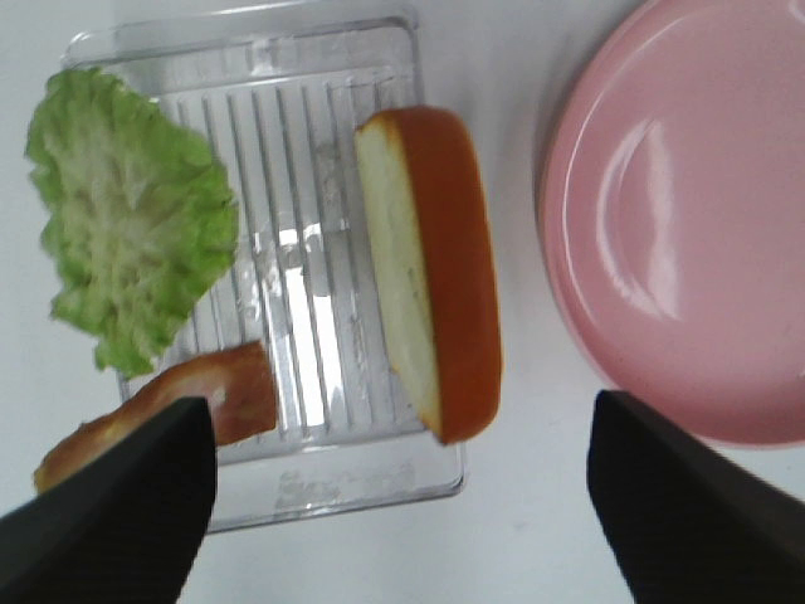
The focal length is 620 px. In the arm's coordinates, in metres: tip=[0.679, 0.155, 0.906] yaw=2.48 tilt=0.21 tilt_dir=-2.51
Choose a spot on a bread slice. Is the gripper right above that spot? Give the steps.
Bread slice: pixel (423, 191)
Where the gripper would land: (372, 283)
Error right in the picture ≈ 0.008 m
Error up in the picture ≈ 0.047 m
Picture right, in the arm's axes = (cos(yaw), sin(yaw)) = (cos(2.48), sin(2.48)) = (-0.789, 0.614)
Picture up, in the arm's axes = (-sin(yaw), cos(yaw)) = (-0.614, -0.789)
Move = error right × picture right + error up × picture up = 0.008 × (-0.789, 0.614) + 0.047 × (-0.614, -0.789) = (-0.035, -0.032) m
Goal = tip + move = (0.679, 0.155) + (-0.035, -0.032) = (0.644, 0.123) m
Length of the move = √((-0.035)² + (-0.032)²) = 0.047 m
Lined up (within 0.02 m)? 0.047 ≥ 0.02, so no
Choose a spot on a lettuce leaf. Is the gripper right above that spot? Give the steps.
Lettuce leaf: pixel (141, 232)
Where the gripper would land: (372, 283)
Error right in the picture ≈ -0.097 m
Error up in the picture ≈ 0.024 m
Picture right, in the arm's axes = (cos(yaw), sin(yaw)) = (cos(2.48), sin(2.48)) = (-0.789, 0.614)
Picture up, in the arm's axes = (-sin(yaw), cos(yaw)) = (-0.614, -0.789)
Move = error right × picture right + error up × picture up = -0.097 × (-0.789, 0.614) + 0.024 × (-0.614, -0.789) = (0.062, -0.078) m
Goal = tip + move = (0.679, 0.155) + (0.062, -0.078) = (0.741, 0.077) m
Length of the move = √(0.062² + (-0.078)²) = 0.100 m
Lined up (within 0.02 m)? 0.100 ≥ 0.02, so no
